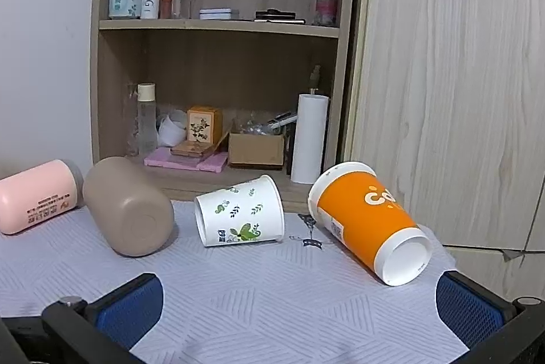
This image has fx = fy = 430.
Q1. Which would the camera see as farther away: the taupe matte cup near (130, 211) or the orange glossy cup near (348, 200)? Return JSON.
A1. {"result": "orange glossy cup"}

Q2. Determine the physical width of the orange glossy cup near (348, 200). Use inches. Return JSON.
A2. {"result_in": 2.7}

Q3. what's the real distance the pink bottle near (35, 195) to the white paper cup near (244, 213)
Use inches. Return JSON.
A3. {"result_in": 9.2}

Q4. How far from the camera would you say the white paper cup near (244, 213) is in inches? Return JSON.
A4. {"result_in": 16.5}

